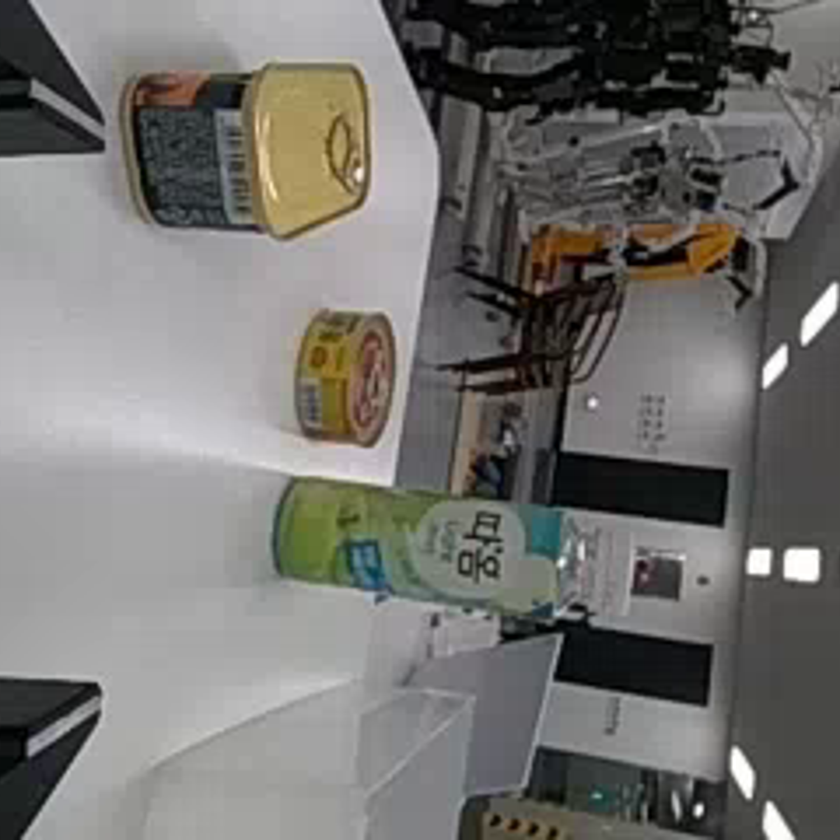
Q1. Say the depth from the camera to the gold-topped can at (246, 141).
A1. 23.7 cm.

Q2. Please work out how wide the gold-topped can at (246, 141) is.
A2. 4.7 cm.

